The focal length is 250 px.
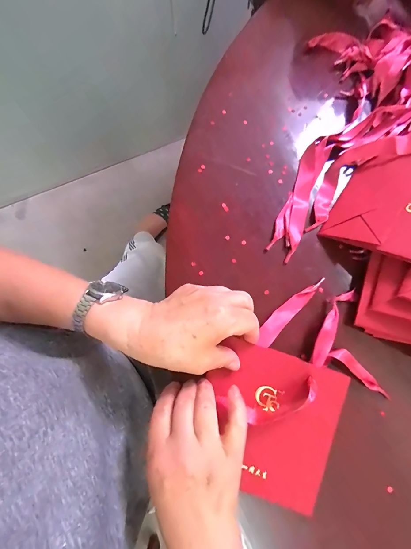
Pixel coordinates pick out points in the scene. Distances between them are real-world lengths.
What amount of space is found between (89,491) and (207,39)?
1.101 meters

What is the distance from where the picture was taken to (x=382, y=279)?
282mm

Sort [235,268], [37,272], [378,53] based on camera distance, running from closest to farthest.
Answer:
[37,272], [235,268], [378,53]

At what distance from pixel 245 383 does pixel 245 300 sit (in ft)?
0.296

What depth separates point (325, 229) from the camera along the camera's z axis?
314mm

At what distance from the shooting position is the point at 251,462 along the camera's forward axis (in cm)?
25.6

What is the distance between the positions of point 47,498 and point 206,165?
13.94 inches

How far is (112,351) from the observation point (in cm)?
31.0

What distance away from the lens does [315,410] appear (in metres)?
0.255

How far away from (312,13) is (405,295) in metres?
0.459

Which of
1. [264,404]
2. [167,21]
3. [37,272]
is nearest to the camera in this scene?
[37,272]

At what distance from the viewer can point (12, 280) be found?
0.225 metres

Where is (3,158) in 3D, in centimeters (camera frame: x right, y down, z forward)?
(-29.0, -16.6, 36.5)

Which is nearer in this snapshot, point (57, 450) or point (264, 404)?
point (57, 450)

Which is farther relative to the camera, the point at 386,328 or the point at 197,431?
the point at 386,328

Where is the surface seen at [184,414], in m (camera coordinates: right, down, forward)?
(-0.018, 0.122, 0.222)

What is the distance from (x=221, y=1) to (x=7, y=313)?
0.997 metres

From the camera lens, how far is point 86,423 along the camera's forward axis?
0.221 m

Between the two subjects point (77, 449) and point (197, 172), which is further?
point (197, 172)

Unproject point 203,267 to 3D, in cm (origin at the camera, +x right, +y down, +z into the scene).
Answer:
(-0.2, -0.8, 30.5)

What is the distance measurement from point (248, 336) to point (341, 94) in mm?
369

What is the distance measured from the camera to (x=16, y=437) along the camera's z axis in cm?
16.8

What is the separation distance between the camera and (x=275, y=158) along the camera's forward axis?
0.339 metres
